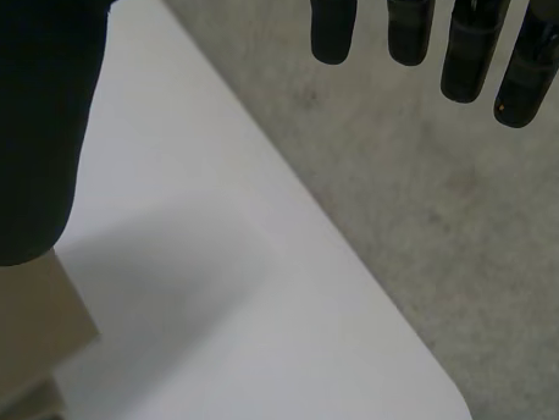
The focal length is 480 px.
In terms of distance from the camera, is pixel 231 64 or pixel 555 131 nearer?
pixel 555 131

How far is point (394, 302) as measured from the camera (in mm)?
600

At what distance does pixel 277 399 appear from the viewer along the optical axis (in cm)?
32.7

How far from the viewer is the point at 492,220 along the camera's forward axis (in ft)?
1.750

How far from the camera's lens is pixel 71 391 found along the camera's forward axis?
227 millimetres

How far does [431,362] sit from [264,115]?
0.370 metres

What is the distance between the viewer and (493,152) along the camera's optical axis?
1.689ft

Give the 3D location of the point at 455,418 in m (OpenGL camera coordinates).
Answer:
(0.206, -0.243, -0.536)

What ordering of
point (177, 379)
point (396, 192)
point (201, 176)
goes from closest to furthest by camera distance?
1. point (177, 379)
2. point (201, 176)
3. point (396, 192)

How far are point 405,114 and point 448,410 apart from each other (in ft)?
1.131

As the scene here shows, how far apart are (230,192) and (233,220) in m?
0.037

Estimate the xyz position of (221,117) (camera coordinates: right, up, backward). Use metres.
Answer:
(-0.062, 0.100, -0.533)

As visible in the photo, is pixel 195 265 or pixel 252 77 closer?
pixel 195 265

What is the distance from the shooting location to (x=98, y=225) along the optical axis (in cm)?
30.3

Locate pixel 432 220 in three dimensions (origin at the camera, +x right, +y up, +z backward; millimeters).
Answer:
(181, -12, -558)

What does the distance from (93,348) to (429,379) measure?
1.383 ft

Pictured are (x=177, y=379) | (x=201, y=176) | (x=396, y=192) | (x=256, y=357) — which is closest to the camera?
(x=177, y=379)

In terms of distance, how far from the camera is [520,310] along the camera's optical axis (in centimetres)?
54.6

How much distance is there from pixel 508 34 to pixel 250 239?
335 mm

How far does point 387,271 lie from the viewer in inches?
23.37

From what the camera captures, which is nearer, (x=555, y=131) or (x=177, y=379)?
(x=177, y=379)

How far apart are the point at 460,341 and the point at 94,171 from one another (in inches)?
18.58

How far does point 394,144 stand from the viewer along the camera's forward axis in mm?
551
